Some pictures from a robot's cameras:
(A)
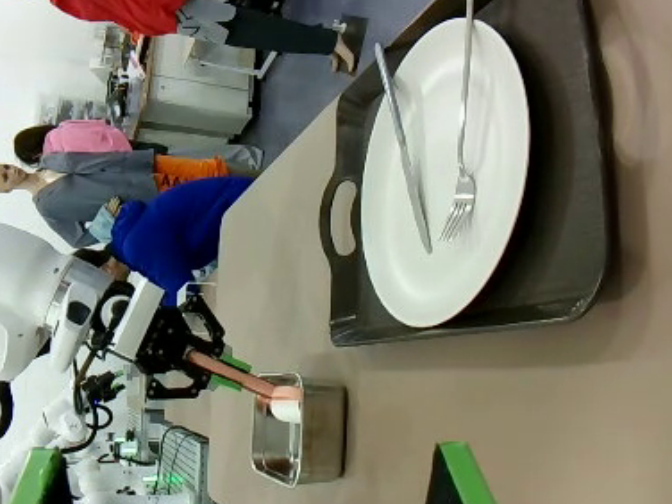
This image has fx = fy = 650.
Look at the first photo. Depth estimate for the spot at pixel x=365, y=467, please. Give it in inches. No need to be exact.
Depth: 25 in.
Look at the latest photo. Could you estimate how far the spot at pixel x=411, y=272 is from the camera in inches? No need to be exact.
Looks like 22 in.
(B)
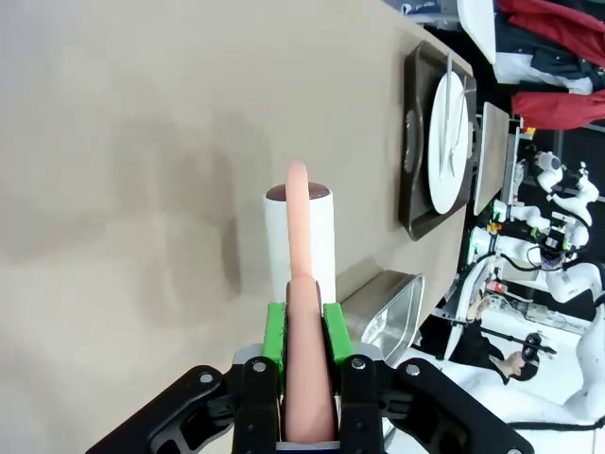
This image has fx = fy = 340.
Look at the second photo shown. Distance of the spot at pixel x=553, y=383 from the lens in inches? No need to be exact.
That's 99 in.
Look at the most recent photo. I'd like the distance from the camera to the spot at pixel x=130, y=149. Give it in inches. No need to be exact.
Somewhere near 7 in.
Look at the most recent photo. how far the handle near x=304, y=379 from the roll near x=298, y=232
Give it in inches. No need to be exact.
It's about 3 in.
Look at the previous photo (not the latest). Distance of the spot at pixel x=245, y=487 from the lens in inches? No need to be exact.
Around 39 in.
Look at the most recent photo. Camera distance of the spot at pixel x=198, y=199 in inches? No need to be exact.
Its depth is about 8 in.
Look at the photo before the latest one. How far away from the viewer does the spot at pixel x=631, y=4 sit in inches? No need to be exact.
It's about 14 in away.
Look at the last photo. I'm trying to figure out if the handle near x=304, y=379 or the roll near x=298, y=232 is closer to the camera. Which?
The handle is closer.
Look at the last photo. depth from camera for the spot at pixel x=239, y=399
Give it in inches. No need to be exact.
Its depth is about 4 in.
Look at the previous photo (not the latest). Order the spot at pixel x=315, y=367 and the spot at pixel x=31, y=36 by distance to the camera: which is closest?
Should be the spot at pixel x=315, y=367.
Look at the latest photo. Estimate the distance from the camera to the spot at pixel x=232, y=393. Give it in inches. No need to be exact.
Roughly 4 in from the viewpoint.
